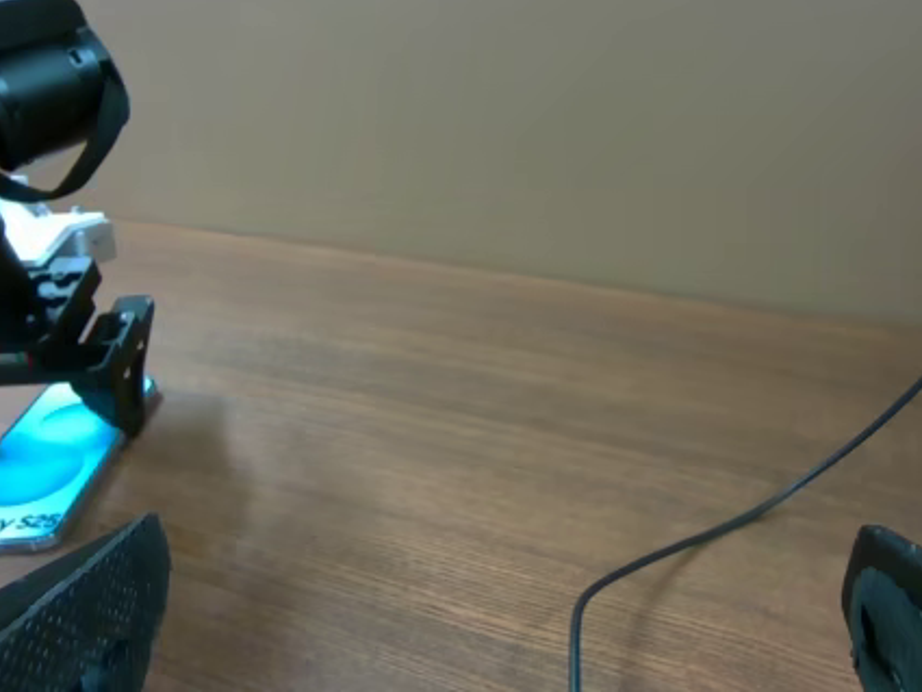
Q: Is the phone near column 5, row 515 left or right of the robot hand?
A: left
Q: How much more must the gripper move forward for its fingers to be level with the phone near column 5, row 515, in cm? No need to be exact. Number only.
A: 20
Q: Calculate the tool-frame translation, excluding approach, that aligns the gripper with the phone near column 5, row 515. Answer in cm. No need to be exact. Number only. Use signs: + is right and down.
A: -25, 17
